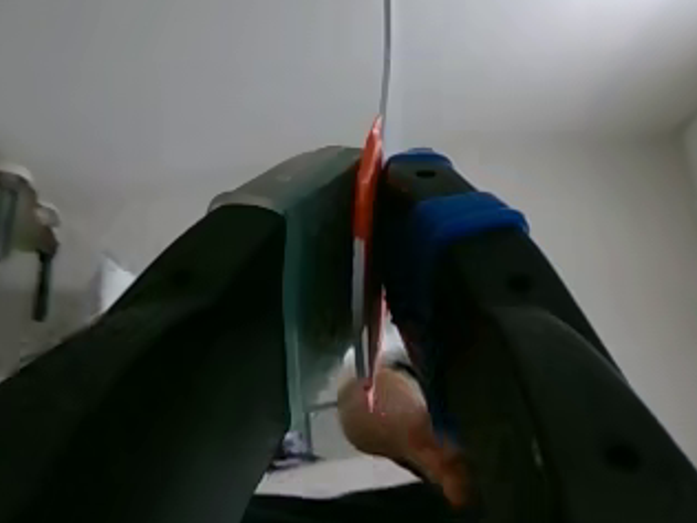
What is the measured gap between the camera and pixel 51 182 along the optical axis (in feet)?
7.527

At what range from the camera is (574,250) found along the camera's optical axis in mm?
2528

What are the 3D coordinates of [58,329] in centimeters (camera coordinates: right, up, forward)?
(-76.8, -17.5, 245.2)

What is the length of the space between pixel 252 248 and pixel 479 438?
31 millimetres

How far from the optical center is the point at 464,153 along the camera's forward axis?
2.501 meters

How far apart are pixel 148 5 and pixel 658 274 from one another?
1.652 m

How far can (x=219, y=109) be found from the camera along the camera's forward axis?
80.80 inches

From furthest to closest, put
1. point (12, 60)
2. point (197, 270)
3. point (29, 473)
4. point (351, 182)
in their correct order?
1. point (12, 60)
2. point (351, 182)
3. point (197, 270)
4. point (29, 473)

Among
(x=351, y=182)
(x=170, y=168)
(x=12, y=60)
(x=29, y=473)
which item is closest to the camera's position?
(x=29, y=473)

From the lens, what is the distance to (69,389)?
0.238 feet

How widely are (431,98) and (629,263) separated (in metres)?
0.844

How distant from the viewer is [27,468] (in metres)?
0.065

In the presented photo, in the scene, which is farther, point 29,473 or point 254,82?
point 254,82

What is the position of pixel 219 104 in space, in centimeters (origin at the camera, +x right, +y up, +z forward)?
(-29.7, 36.7, 202.9)

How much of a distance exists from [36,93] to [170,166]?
484mm

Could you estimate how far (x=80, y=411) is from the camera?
0.070 m

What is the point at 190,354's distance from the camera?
0.271ft

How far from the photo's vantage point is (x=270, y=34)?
177.4 centimetres

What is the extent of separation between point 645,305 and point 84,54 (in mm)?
1671

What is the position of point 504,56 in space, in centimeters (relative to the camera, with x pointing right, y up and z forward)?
(36.6, 48.5, 198.1)

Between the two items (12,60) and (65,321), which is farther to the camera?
(65,321)

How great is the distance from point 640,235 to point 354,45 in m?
1.176
